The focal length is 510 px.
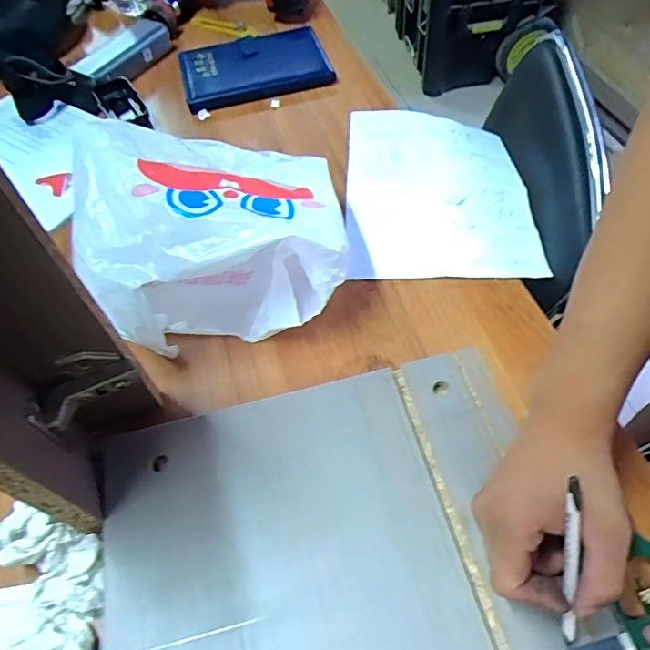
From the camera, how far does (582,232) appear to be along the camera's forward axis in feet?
1.698

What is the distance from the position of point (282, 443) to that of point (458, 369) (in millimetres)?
167

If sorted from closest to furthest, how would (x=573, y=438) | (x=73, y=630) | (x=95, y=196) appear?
(x=573, y=438) → (x=73, y=630) → (x=95, y=196)

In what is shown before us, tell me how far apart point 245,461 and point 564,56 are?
2.023ft

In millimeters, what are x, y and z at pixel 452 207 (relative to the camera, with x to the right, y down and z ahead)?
(143, -132, 575)

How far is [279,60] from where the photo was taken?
0.740m

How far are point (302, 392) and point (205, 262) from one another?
135 mm

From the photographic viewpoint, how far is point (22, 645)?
0.349 m

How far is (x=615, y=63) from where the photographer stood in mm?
1698

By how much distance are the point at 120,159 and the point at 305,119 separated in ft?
1.173

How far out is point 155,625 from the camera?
0.351 metres

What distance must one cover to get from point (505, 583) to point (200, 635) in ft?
0.667

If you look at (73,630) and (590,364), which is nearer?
(590,364)

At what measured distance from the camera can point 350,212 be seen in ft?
1.896

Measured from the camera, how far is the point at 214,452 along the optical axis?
1.358 feet

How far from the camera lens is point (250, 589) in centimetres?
35.9

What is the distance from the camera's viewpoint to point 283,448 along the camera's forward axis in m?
0.408

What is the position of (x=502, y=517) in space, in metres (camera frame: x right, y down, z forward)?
(0.107, 0.116, 0.311)

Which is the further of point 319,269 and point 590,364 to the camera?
point 319,269

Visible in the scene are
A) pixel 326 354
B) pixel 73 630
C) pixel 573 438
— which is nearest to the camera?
pixel 573 438

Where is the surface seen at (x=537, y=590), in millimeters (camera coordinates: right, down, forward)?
(127, 159, 307)

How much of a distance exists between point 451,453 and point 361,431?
7.4 cm

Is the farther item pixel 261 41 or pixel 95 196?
pixel 261 41
